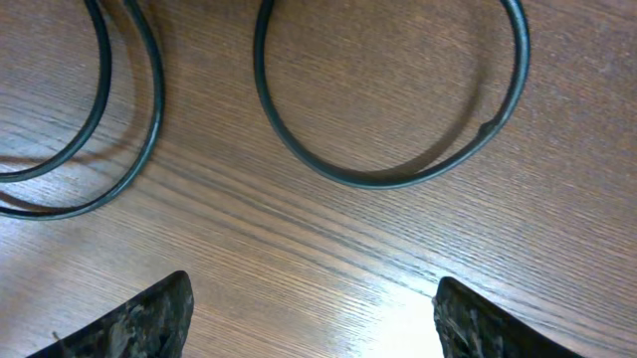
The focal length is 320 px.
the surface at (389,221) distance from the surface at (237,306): 11 centimetres
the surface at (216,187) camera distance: 19 centimetres
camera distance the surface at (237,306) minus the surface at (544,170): 4 centimetres
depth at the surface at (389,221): 19 centimetres
